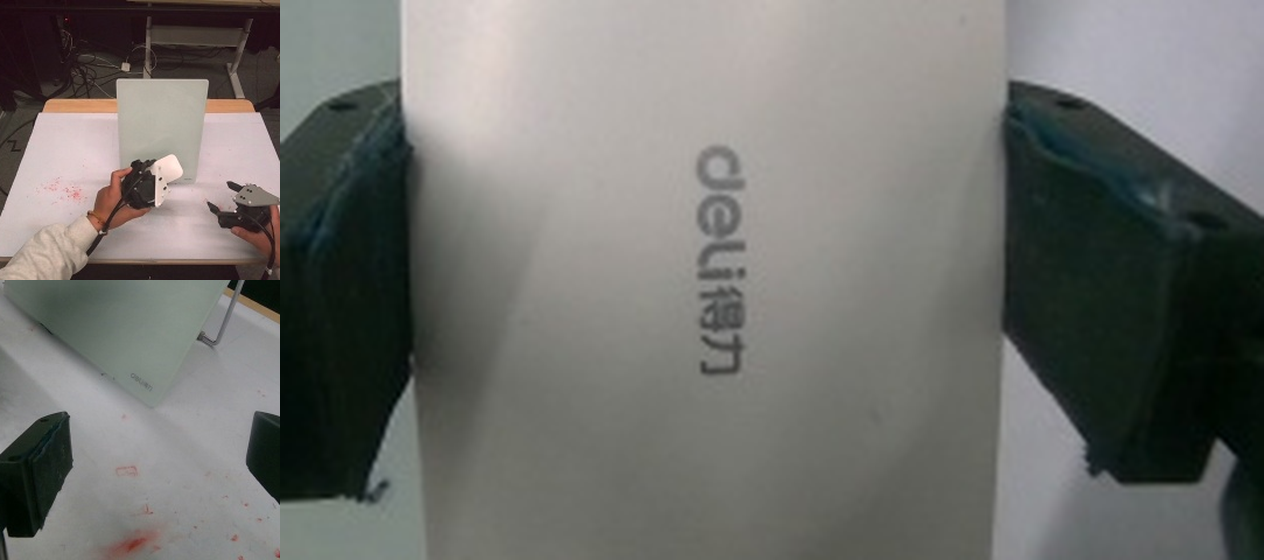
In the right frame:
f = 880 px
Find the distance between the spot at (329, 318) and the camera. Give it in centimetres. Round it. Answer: 7 centimetres
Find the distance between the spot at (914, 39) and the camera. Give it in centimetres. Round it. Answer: 9 centimetres
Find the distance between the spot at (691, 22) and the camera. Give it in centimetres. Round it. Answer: 9 centimetres
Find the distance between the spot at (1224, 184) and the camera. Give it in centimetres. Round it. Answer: 18 centimetres
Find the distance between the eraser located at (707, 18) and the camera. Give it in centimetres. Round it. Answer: 9 centimetres
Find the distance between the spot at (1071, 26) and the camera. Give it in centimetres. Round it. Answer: 20 centimetres
